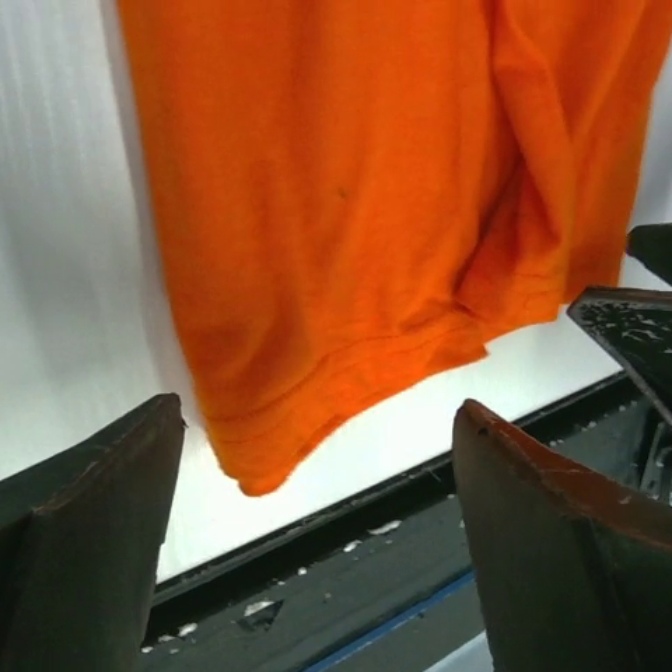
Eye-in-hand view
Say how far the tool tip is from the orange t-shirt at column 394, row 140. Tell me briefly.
It's 3.4 inches.

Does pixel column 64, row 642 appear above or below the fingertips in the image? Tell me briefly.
Pixel column 64, row 642 appears below the fingertips in the image.

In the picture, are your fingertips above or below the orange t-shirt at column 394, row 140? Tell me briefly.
The fingertips appear below the orange t-shirt at column 394, row 140 in the picture.

